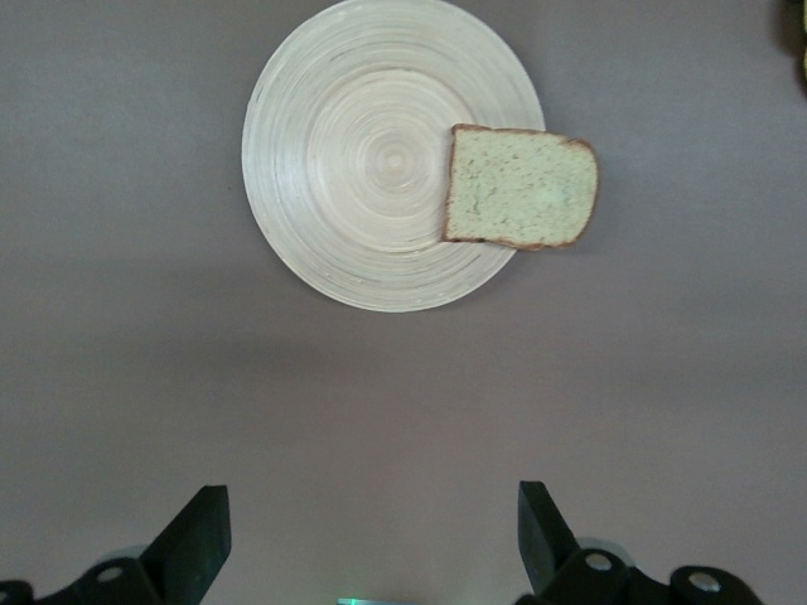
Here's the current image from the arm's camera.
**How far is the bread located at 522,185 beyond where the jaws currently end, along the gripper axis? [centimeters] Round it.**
Around 32 centimeters forward.

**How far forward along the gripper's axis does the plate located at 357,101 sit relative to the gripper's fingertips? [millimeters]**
348 millimeters along the approach axis.

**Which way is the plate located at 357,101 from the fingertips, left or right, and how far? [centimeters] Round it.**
4 centimeters to the left, more or less.

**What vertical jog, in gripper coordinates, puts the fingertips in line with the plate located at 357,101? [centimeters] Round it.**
The gripper's vertical error to the plate located at 357,101, expressed in its own frame, is 24 centimeters up.

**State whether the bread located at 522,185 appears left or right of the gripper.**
My answer: right.

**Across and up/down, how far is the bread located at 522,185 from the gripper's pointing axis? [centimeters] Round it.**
Shift 12 centimeters to the right and 15 centimeters up.

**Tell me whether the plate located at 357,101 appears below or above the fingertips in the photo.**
In the photo, the plate located at 357,101 is above the fingertips.

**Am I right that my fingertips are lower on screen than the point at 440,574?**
No.

